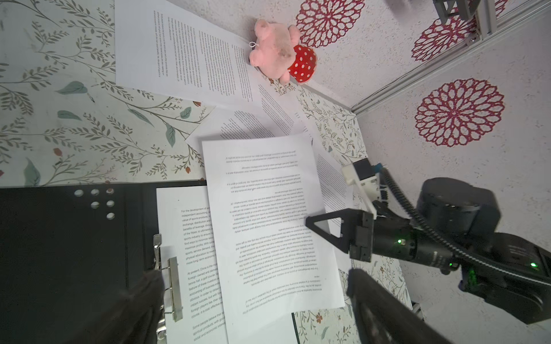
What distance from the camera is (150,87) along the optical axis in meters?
0.325

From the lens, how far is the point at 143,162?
28.5 centimetres

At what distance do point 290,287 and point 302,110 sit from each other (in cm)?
45.2

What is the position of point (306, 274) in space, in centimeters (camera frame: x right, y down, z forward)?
(8.6, 17.8, 35.3)

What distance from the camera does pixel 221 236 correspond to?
31.8cm

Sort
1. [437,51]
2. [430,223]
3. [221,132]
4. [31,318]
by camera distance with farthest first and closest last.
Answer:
[437,51] → [221,132] → [430,223] → [31,318]

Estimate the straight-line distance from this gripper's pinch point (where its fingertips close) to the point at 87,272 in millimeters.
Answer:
232

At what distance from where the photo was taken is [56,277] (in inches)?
7.87

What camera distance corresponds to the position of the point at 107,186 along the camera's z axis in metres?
0.248

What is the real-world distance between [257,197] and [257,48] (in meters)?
0.346

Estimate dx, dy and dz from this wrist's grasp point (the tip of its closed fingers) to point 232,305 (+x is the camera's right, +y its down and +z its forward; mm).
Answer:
(-41, 144, 203)

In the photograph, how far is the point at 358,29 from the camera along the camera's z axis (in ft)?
1.775

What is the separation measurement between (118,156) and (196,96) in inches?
6.85

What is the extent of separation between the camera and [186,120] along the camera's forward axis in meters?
0.348

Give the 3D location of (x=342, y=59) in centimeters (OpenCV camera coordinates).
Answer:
(27.3, -34.4, 63.2)

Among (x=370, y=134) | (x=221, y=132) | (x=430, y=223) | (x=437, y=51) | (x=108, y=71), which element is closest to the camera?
(x=430, y=223)

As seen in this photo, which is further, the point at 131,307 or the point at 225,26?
the point at 225,26

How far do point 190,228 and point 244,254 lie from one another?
0.101 metres

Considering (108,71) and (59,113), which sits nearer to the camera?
(59,113)

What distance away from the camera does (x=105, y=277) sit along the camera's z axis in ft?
0.728

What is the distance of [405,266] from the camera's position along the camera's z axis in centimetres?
72.0

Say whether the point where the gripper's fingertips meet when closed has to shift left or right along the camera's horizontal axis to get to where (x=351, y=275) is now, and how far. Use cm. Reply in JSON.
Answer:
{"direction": "right", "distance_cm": 4.6}

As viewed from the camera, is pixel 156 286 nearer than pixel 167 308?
Yes

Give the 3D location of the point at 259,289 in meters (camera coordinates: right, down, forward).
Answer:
(0.001, 0.189, 0.328)

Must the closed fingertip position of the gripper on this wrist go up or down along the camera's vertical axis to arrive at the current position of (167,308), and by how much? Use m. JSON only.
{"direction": "down", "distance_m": 0.116}

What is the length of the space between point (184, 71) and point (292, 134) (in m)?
0.289

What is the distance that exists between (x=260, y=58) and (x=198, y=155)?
11.42 inches
